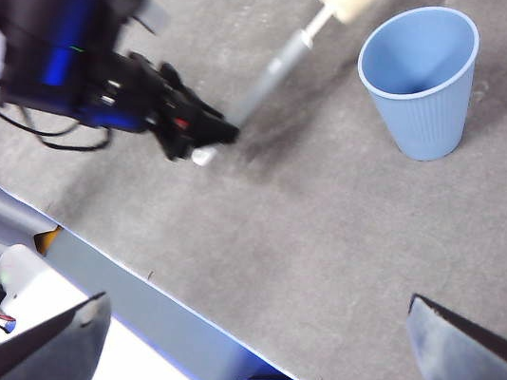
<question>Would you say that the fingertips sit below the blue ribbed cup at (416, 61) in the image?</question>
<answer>yes</answer>
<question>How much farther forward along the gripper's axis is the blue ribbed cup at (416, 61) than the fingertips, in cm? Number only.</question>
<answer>25.6</answer>
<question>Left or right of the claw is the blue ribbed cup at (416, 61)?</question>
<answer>right</answer>
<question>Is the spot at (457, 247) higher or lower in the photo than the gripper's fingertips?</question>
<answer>higher</answer>
